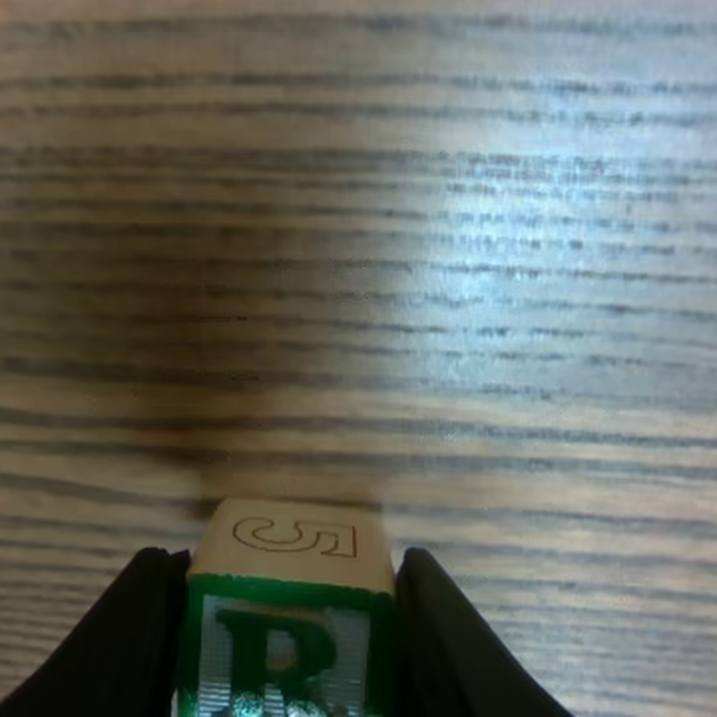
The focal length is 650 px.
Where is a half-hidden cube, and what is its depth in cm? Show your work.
Pixel: (289, 614)
Edge pixels: (188, 608), (393, 608)
Size in the image = 393 - 188 = 205 px
True size ≈ 2.7 cm
Distance = focal length * true size / size in the image = 650 * 2.7 / 205 = 8.6 cm
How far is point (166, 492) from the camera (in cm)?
11.9
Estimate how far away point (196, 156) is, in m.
0.11
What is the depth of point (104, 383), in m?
0.12
